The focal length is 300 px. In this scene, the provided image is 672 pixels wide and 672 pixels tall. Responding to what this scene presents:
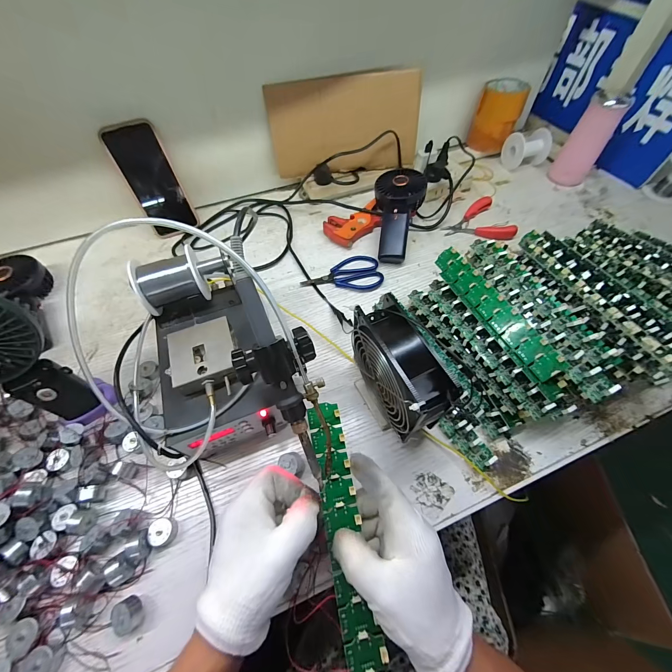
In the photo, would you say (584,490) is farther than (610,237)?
Yes

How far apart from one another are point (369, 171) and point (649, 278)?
1.501 feet

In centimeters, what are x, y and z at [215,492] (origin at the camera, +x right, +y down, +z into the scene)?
(-12.9, 16.7, 31.7)

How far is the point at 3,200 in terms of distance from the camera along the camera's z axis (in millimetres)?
459

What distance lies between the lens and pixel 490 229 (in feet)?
1.66

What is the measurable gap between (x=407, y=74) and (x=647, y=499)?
1282 millimetres

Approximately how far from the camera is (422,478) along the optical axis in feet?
1.04

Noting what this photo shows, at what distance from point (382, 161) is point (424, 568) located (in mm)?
605

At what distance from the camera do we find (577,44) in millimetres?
565

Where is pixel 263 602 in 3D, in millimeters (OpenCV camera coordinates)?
(-49, 182, 202)

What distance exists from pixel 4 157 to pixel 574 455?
33.37 inches

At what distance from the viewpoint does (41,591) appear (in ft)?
0.88

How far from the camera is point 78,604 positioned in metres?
0.25

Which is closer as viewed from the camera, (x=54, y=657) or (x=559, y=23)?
(x=54, y=657)

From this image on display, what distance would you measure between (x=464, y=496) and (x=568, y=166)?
630mm

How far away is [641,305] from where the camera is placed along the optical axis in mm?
345

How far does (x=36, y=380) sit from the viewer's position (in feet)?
0.97

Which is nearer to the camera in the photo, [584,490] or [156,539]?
[156,539]

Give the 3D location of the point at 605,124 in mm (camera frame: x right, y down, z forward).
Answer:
(452, -354, 495)

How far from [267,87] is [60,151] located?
0.34 meters

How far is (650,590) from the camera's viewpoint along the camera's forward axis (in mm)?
579

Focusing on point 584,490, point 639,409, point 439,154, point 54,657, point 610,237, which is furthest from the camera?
point 584,490

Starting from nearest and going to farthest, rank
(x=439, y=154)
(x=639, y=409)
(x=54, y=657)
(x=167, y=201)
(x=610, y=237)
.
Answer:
(x=54, y=657) < (x=639, y=409) < (x=610, y=237) < (x=167, y=201) < (x=439, y=154)
